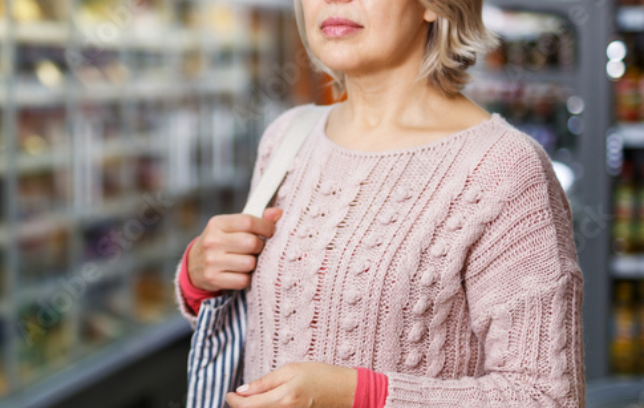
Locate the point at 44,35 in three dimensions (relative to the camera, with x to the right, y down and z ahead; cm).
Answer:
(-112, -68, 503)

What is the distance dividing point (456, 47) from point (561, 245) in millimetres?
244

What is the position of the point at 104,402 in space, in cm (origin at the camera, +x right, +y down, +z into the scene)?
(-88, 81, 505)

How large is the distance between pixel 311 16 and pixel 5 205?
3.50 m

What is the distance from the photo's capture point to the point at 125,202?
19.5 ft

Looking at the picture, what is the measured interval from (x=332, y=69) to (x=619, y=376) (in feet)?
14.7

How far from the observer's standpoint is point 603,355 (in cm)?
525

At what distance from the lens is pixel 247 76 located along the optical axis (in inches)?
321

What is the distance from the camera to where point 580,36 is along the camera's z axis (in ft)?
16.7

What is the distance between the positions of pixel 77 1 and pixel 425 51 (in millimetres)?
4070

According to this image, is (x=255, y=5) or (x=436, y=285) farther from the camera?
(x=255, y=5)

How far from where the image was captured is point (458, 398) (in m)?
1.29

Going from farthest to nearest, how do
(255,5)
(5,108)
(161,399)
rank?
(255,5), (161,399), (5,108)

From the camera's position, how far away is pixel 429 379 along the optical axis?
51.2 inches

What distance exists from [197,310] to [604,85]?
12.7 feet

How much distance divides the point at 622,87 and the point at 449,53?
14.1 ft

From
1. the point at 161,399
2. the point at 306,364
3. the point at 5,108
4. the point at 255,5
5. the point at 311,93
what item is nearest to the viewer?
the point at 306,364

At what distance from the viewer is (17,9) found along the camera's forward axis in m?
4.87

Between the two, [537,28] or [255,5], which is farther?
[255,5]

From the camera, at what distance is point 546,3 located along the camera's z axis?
190 inches

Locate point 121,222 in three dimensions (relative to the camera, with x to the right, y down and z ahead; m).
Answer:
(-0.96, 0.09, 5.98)

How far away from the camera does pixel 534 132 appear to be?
5.88 metres

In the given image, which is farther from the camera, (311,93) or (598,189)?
(311,93)
